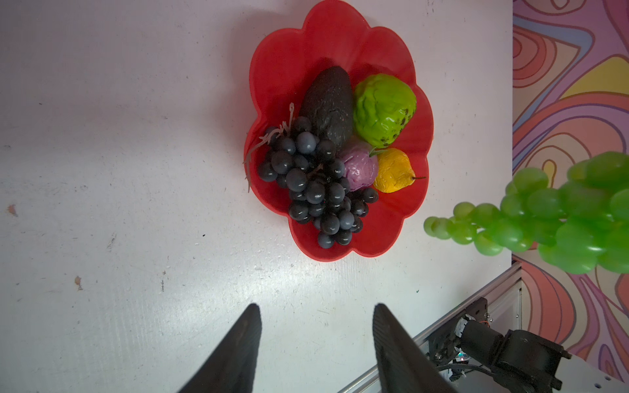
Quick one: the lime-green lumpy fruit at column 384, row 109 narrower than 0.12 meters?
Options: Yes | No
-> Yes
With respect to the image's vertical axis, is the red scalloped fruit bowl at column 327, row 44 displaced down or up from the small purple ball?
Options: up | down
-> up
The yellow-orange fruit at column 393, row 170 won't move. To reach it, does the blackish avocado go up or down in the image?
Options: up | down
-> down
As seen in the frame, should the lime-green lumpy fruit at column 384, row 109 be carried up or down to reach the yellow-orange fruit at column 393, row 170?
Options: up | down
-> down
